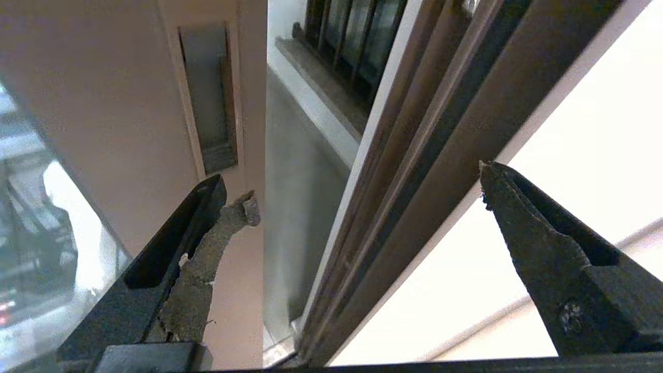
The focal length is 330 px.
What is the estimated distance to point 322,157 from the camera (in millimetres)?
1468

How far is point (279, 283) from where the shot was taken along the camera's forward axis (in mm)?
1144

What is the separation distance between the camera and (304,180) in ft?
4.547

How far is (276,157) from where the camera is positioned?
1418 millimetres

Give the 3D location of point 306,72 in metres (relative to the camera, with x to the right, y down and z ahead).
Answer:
(-0.113, -0.460, 1.355)

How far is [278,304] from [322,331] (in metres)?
0.321

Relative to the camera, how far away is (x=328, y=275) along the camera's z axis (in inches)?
26.04

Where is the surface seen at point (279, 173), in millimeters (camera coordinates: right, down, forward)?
(-229, -52, 1380)

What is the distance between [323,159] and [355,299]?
90.8cm

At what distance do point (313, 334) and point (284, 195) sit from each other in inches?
22.94

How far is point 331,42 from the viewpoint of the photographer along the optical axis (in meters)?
1.330

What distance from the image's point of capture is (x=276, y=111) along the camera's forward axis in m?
1.558

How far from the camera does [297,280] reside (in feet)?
3.809
